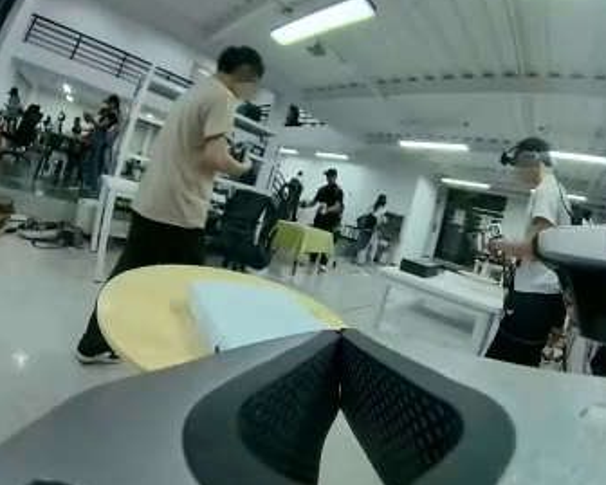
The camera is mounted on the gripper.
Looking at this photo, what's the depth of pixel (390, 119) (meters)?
4.48
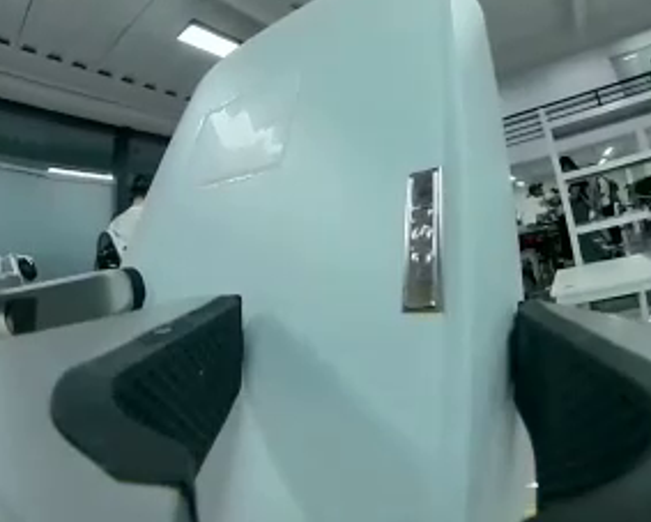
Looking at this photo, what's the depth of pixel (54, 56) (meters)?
2.36
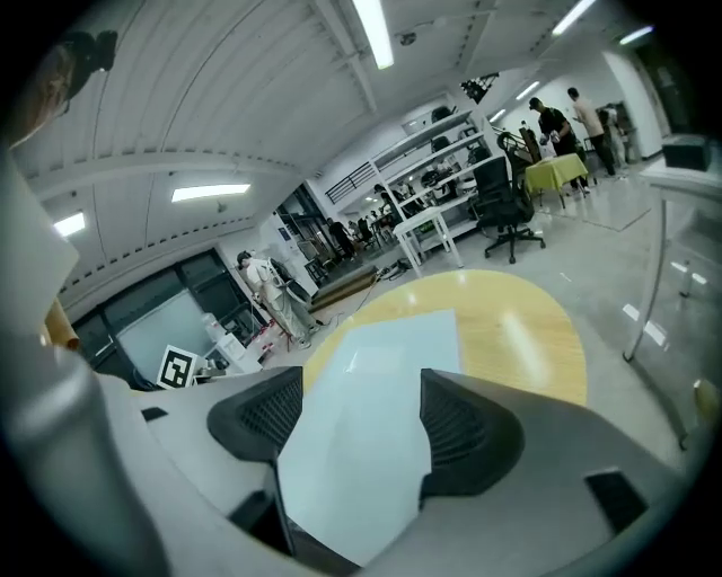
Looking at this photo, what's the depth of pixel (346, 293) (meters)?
3.43
